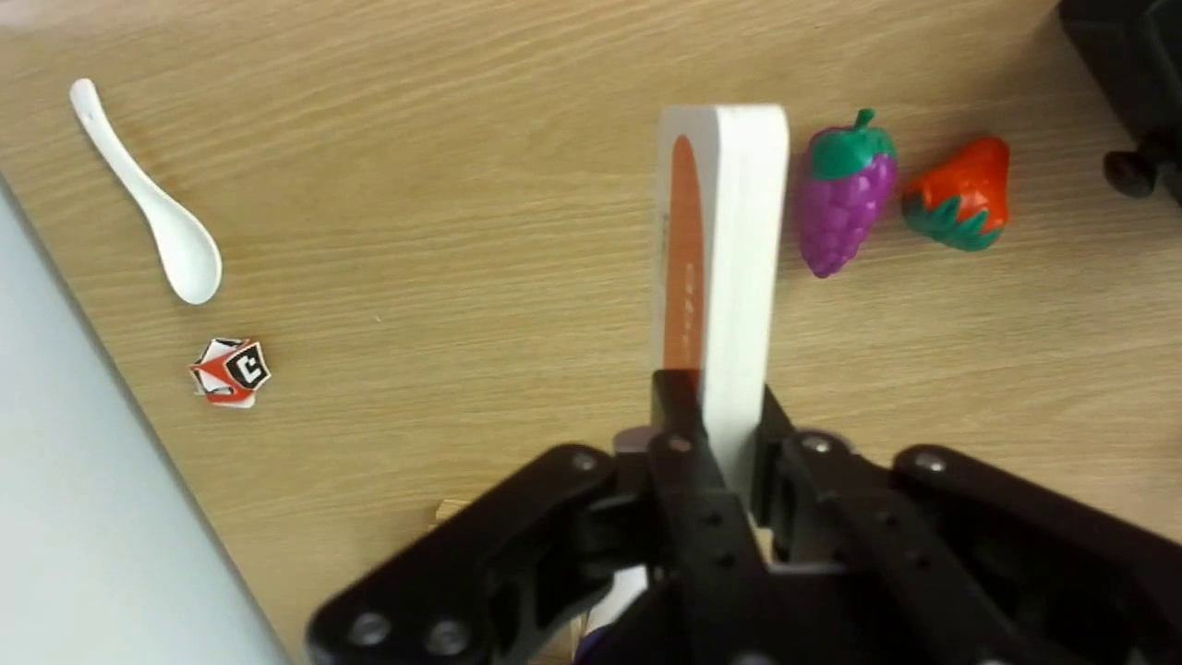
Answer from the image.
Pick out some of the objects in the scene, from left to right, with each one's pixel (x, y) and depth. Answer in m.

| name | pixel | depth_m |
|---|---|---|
| white spoon | [190, 259] | 0.438 |
| red white polyhedral die | [227, 372] | 0.468 |
| purple toy grapes | [848, 179] | 0.298 |

